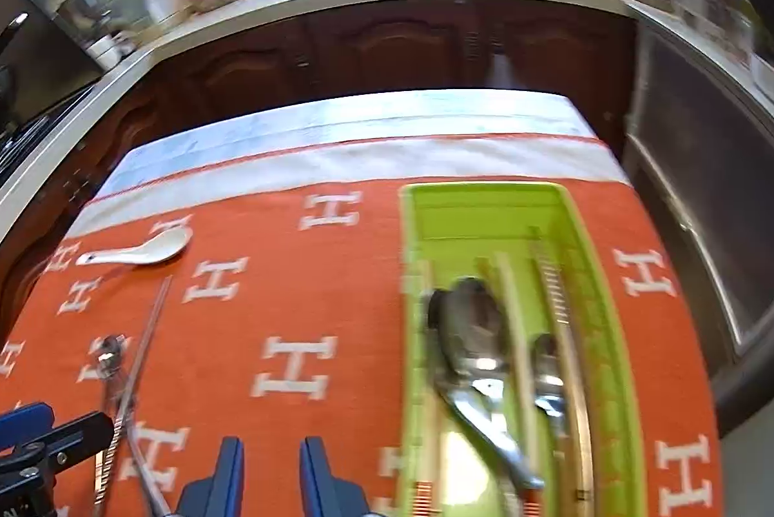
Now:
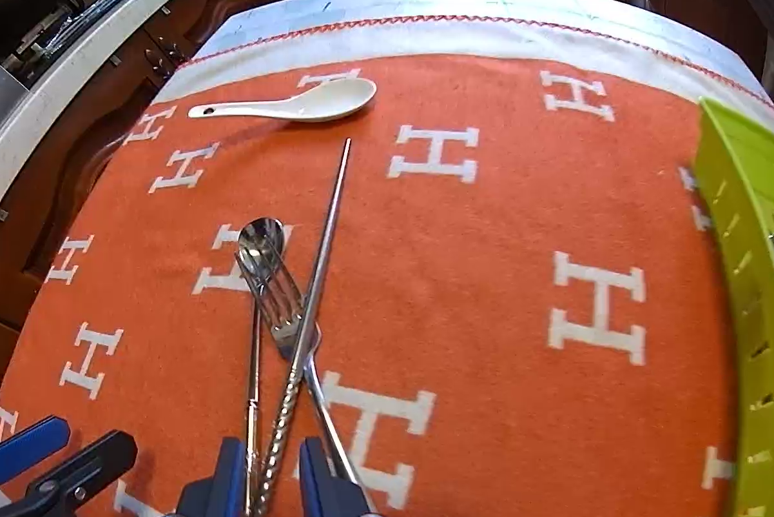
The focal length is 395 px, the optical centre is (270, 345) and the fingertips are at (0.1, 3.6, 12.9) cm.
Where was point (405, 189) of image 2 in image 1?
[191, 309]
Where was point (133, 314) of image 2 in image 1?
[45, 394]
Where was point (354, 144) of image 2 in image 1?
[170, 280]
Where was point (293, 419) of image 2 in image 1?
[116, 452]
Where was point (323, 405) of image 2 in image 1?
[133, 441]
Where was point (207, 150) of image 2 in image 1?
[93, 283]
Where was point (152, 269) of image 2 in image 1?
[57, 366]
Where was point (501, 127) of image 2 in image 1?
[264, 252]
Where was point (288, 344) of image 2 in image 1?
[117, 406]
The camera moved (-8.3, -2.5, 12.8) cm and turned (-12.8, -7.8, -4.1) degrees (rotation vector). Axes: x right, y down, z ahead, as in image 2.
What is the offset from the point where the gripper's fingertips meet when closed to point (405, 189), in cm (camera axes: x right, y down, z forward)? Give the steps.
In image 1: (191, 309)
Lens distortion: too large to triangulate
Depth by eye ≈ 17.6 cm
Right of the camera ≈ 6.6 cm
Down from the camera ≈ -7.7 cm
Offset = (right, down, depth) - fingertips = (6.6, -7.7, 17.6) - (0.1, 3.6, 12.9) = (6.5, -11.3, 4.7) cm
Would the fingertips close on that exact spot? no
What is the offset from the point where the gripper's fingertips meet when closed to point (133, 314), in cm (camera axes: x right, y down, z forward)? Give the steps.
In image 1: (45, 394)
Lens distortion: too large to triangulate
Depth by eye ≈ 22.5 cm
Right of the camera ≈ -8.1 cm
Down from the camera ≈ -1.9 cm
Offset = (right, down, depth) - fingertips = (-8.1, -1.9, 22.5) - (0.1, 3.6, 12.9) = (-8.2, -5.5, 9.6) cm
Would the fingertips close on that exact spot? no
